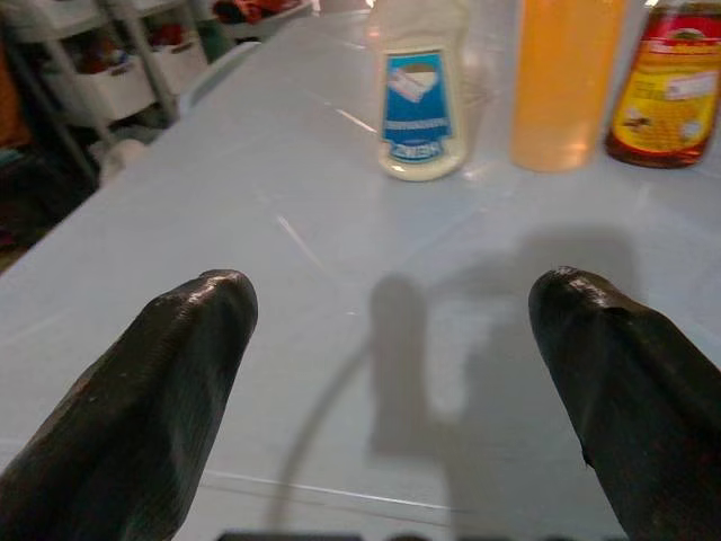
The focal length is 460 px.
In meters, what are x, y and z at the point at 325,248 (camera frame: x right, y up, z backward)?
(-0.023, 0.012, -0.272)

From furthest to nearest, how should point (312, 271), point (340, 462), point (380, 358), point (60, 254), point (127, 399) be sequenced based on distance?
point (60, 254)
point (312, 271)
point (380, 358)
point (340, 462)
point (127, 399)

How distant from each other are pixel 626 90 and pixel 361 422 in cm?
24.7

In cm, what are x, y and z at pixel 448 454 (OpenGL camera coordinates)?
(3.2, -6.8, -16.9)

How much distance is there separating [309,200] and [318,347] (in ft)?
0.437

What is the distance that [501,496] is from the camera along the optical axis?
0.509 ft

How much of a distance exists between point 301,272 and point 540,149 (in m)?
0.167

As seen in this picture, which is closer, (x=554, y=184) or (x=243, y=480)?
(x=243, y=480)

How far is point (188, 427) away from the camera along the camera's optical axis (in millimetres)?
70

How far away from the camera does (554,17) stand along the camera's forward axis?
238 mm

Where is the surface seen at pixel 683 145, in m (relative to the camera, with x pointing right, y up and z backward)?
(0.187, 0.072, -0.265)

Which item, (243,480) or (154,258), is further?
(154,258)

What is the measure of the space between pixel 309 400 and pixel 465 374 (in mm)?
67

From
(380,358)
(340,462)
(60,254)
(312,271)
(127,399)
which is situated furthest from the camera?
(60,254)

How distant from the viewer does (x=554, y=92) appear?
0.261 m

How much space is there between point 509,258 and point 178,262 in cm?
19.6

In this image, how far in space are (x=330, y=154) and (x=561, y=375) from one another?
303 millimetres

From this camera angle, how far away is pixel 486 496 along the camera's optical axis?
0.512 ft

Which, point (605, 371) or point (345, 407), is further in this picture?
point (345, 407)

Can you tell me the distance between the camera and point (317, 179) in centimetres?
33.6

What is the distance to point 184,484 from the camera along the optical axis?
0.231ft

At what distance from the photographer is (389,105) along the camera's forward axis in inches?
10.75

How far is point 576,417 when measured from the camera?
0.084 m
